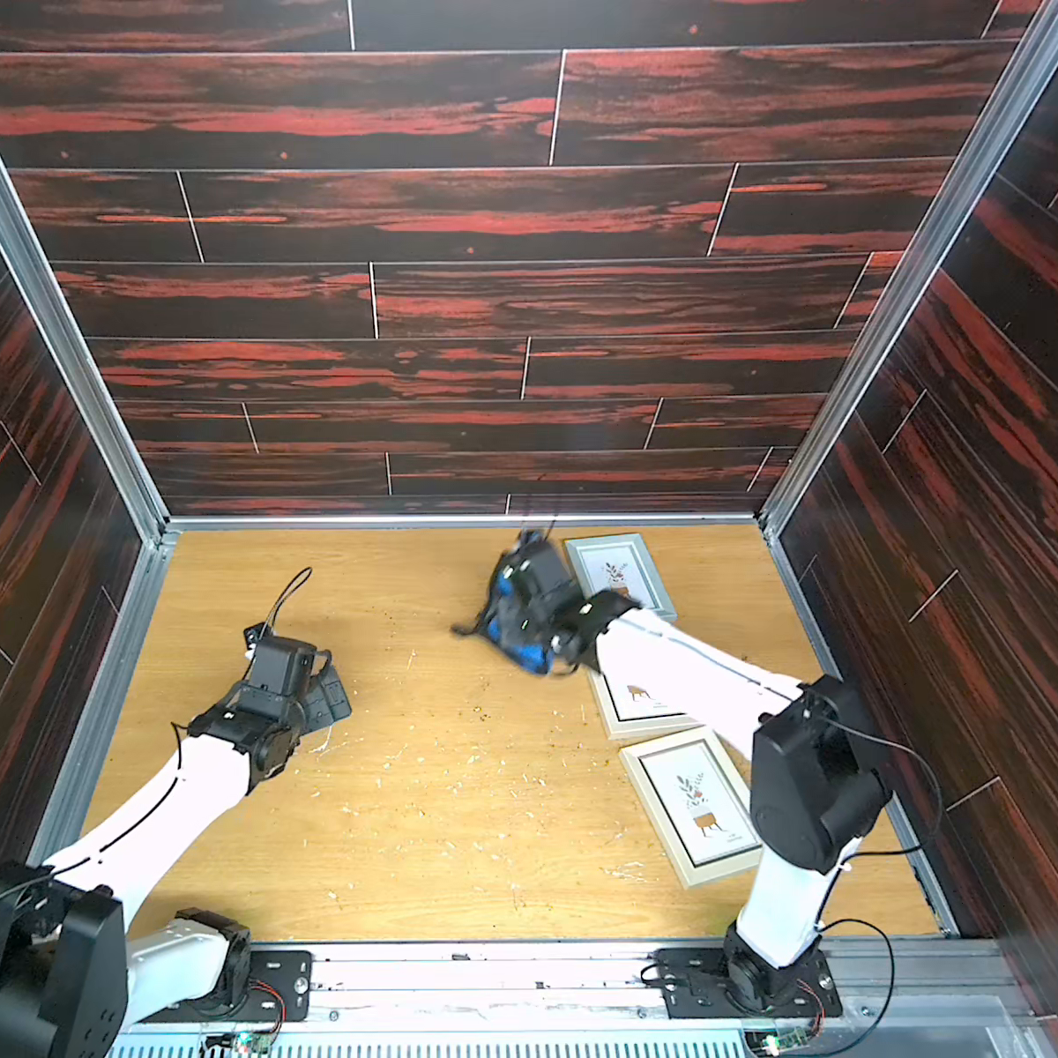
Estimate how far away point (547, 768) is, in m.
0.92
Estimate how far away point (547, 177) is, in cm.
78.7
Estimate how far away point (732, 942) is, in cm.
66.4
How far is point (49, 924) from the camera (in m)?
0.45
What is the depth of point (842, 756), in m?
0.52
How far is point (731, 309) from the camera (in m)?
0.93
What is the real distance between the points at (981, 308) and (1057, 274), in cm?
10.0
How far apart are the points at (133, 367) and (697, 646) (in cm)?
91.5
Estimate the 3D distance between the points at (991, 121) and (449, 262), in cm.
64.2
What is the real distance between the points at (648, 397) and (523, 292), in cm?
28.1
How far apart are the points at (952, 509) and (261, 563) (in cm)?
103.9
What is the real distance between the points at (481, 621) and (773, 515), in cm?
68.2
